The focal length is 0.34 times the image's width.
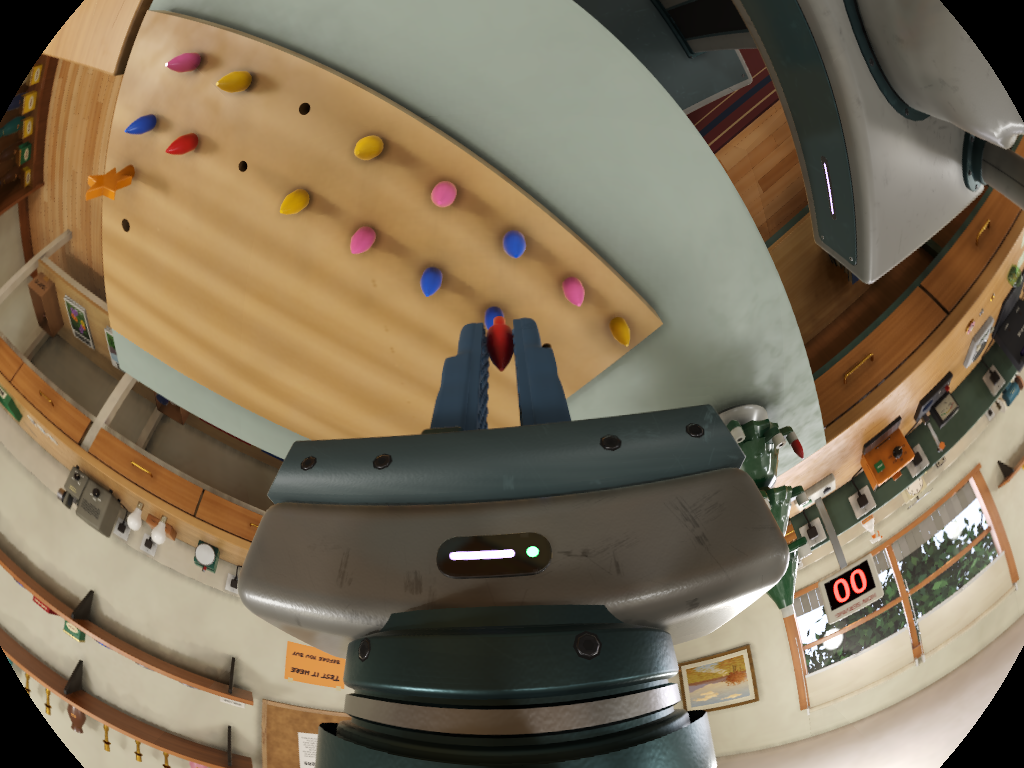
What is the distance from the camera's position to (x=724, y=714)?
1.44 m

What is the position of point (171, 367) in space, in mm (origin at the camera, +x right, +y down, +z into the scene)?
(-394, -19, 262)

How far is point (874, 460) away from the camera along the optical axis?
54.5 centimetres

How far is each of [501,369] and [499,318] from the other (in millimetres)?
34

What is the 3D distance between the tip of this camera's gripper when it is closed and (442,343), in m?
0.10

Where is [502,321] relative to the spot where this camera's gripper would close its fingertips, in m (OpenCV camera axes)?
(0.001, -0.009, 0.004)

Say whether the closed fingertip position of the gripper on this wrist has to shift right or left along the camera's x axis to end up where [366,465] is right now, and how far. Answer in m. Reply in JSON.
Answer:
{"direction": "left", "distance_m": 0.027}

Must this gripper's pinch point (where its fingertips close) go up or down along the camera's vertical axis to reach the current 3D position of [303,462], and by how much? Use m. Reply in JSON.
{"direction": "down", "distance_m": 0.040}

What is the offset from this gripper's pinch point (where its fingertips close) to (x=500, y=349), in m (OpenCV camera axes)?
(0.001, 0.006, -0.014)

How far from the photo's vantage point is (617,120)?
0.16 metres

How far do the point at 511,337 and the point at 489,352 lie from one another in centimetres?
1.2

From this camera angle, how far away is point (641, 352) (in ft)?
0.95

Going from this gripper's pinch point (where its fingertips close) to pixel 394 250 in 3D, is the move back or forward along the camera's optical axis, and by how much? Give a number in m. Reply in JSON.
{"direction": "forward", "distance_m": 0.033}

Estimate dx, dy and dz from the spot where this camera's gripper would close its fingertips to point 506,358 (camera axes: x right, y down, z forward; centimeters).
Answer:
(0.3, 1.0, -1.5)

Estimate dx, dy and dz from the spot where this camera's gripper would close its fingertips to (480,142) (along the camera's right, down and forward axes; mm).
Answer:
(-13, -119, 4)

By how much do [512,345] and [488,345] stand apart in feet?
0.04

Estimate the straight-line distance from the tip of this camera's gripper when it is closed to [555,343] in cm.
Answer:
10.2

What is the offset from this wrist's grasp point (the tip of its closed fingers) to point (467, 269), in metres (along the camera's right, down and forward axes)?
(-0.023, -0.051, 0.047)

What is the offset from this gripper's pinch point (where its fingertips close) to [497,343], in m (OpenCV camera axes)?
(-0.001, 0.004, -0.013)

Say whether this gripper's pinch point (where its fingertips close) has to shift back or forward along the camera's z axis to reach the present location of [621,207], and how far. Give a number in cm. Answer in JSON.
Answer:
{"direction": "forward", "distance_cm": 3.6}
